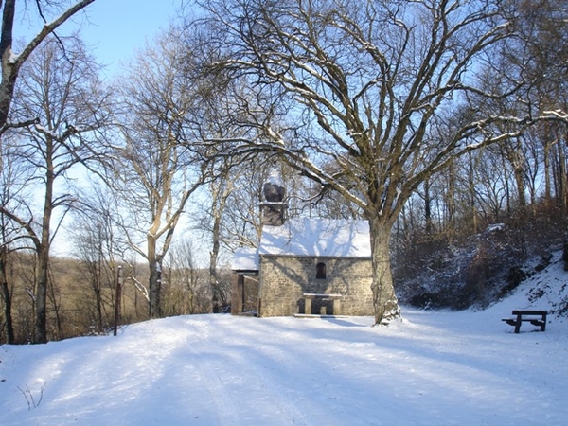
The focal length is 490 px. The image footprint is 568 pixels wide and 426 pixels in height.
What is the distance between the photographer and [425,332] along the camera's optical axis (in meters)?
15.2

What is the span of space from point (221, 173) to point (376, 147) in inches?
194

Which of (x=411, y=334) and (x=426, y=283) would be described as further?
(x=426, y=283)

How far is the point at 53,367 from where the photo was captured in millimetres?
9906

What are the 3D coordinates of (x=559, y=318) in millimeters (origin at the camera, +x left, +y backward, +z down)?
(-8846, -15852, 3395)

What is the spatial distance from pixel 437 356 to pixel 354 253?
16.7 metres

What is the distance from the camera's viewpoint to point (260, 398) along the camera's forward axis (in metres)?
6.91

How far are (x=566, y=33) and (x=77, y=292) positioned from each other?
121 ft

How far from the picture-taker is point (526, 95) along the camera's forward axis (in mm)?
13484

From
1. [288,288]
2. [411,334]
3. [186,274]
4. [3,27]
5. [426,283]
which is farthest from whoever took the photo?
[186,274]

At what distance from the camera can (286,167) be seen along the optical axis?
15.7m

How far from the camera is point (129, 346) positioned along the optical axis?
41.4 ft

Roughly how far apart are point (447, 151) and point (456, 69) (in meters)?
2.51

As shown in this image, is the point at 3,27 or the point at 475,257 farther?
the point at 475,257

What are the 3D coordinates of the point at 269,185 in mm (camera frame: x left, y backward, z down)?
(913, -30672, -1738)

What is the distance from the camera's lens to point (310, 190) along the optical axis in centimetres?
2148

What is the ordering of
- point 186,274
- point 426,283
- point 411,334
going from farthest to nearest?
point 186,274 → point 426,283 → point 411,334

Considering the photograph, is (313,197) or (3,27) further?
(313,197)

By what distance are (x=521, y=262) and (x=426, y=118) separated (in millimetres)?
13915

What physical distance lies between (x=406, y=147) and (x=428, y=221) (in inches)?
898

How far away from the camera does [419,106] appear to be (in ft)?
46.3

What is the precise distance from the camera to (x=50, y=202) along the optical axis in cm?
1948

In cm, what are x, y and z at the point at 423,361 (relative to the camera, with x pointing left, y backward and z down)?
(-267, -941, 283)
